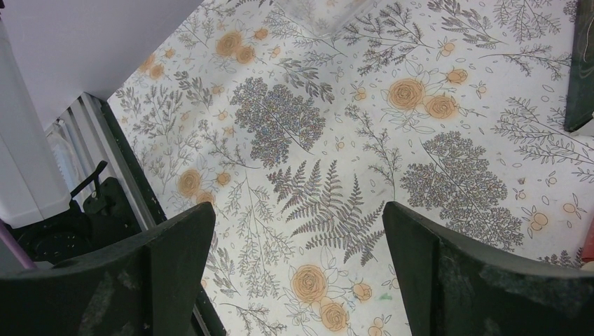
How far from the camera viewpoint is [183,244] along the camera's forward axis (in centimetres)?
11.2

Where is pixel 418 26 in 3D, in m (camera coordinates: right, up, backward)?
(0.142, 0.173, -0.360)

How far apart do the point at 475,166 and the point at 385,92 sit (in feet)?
0.415

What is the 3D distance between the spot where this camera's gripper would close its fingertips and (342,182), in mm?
200

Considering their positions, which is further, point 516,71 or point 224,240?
point 224,240

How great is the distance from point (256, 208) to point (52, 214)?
0.686ft

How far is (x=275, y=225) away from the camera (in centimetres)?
35.9

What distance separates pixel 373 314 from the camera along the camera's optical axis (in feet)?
0.978

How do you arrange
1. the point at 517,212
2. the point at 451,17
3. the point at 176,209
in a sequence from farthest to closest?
the point at 176,209 → the point at 451,17 → the point at 517,212

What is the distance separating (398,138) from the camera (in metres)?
0.334

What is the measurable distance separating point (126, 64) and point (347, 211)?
49.9cm

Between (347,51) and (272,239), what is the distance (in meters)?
0.253

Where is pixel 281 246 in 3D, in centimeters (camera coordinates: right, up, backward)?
(-2.1, -8.6, -35.0)

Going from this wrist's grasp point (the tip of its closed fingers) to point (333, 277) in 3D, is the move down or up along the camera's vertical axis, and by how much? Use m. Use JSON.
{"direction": "down", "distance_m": 0.094}

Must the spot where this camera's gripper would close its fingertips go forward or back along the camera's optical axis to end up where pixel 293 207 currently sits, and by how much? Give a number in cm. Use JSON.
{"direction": "forward", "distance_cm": 20.8}

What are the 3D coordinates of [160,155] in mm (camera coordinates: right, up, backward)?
(-210, 24, -454)

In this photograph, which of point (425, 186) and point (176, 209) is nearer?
point (425, 186)

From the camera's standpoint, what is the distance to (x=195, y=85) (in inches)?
18.35

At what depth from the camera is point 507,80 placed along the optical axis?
0.310 m

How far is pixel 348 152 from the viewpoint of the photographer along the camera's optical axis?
1.151ft

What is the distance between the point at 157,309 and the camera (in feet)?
0.298

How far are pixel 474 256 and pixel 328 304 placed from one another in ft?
0.866

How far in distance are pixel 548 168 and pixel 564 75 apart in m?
0.097

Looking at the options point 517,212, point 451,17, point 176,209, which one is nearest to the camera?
point 517,212

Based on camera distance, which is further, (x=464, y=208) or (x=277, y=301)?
(x=277, y=301)

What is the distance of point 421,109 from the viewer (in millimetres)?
334

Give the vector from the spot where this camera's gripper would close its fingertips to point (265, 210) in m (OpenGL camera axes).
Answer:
(-0.041, -0.029, -0.220)
